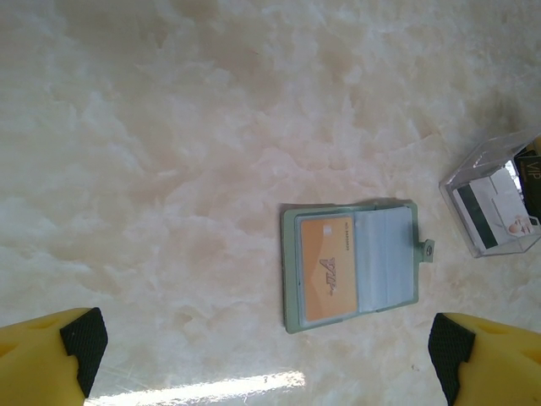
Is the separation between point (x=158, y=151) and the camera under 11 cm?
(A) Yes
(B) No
B
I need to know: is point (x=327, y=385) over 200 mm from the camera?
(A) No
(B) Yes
B
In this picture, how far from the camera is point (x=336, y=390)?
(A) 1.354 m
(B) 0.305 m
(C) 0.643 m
B
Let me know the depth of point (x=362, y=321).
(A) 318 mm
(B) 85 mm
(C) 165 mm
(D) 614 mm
A
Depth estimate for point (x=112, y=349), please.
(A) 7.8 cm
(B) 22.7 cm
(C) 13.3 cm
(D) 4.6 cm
B
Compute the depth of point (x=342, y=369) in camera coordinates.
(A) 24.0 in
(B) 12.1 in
B
